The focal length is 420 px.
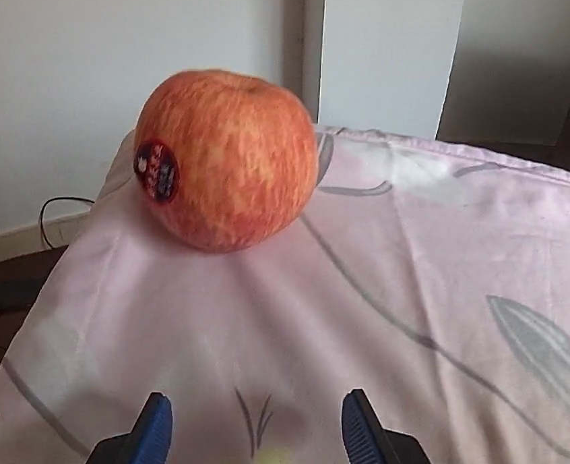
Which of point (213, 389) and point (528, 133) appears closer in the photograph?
point (213, 389)

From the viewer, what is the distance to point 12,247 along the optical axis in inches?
32.36

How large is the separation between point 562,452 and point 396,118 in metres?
0.74

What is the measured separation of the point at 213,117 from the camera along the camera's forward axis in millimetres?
148

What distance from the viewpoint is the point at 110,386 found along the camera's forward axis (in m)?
0.13

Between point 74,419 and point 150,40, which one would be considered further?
point 150,40

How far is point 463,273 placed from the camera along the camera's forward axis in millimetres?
184

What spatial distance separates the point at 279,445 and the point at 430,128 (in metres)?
0.81

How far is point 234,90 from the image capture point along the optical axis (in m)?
0.16

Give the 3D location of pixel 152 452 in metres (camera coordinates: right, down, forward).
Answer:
(-0.033, 0.055, 0.090)

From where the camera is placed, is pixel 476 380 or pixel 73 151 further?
pixel 73 151

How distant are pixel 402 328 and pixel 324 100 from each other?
632 mm

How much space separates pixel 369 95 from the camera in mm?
737

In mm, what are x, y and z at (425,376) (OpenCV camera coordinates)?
(53, 52, 143)

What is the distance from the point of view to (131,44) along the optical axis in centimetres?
66.4

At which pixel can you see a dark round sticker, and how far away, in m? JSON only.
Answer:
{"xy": [156, 170], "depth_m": 0.156}

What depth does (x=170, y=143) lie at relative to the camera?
0.15 metres

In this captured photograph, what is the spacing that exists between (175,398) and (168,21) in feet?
2.32

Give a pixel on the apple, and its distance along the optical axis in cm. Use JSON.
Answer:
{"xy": [226, 159], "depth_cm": 14.9}

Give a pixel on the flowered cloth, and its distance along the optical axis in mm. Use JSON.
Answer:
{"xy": [498, 270], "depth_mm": 186}
